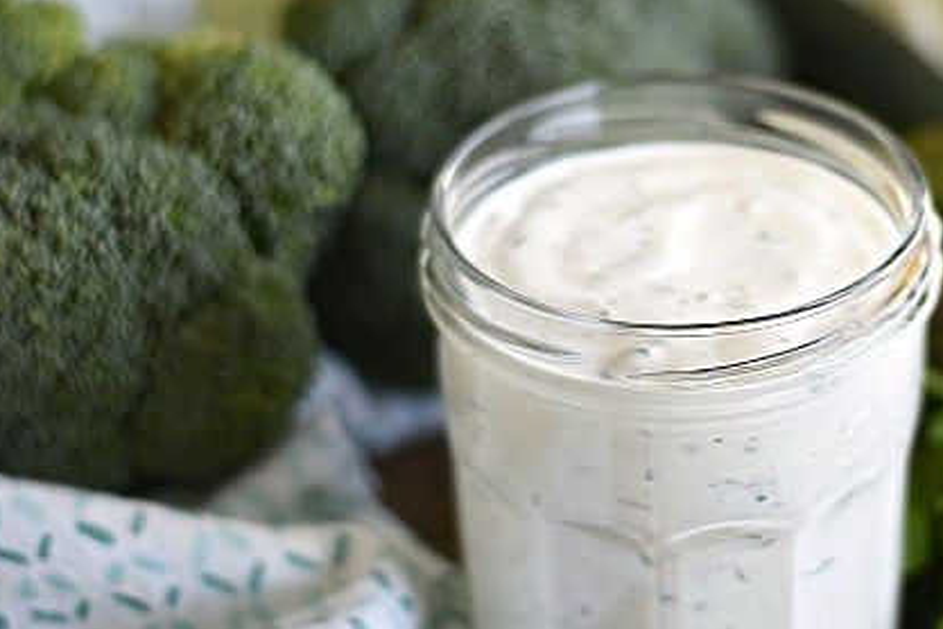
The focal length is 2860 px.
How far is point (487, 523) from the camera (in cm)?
44.9
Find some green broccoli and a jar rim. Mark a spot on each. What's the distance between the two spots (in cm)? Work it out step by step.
Green broccoli: at (494, 46), depth ≈ 51.9 cm
Jar rim: at (695, 89), depth ≈ 48.7 cm
Gap across the image ≈ 3.8 cm
Depth gap = 51.9 - 48.7 = 3.2 cm
Straight-line distance = √(gap across the image² + depth gap²) = √(3.8² + 3.2²) = 5.0 cm
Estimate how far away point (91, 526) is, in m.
0.463
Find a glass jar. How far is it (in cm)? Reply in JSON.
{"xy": [681, 460], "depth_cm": 42.3}
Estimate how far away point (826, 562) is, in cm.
44.3
